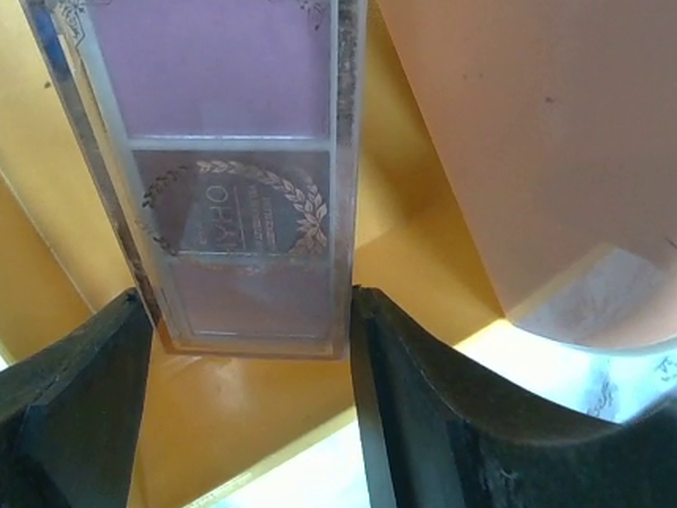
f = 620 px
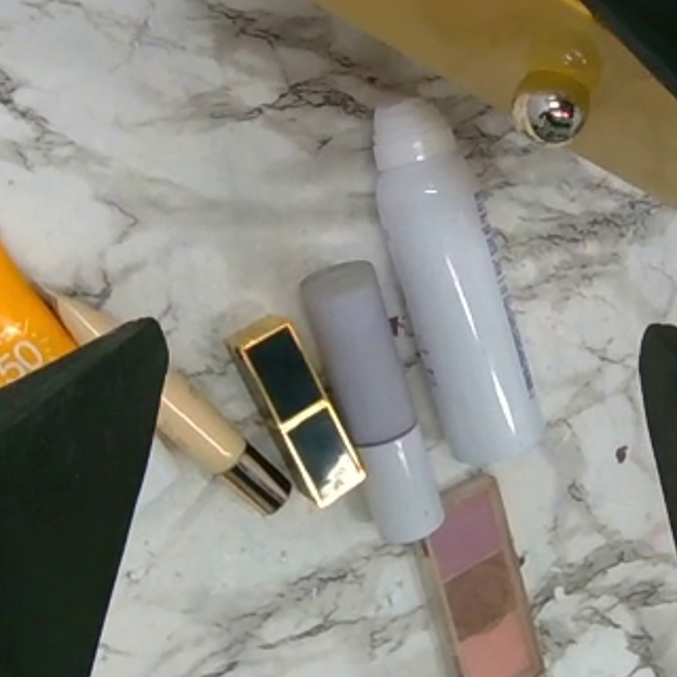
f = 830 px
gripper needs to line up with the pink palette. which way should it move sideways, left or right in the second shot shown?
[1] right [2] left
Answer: 1
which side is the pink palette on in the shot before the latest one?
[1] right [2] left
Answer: 2
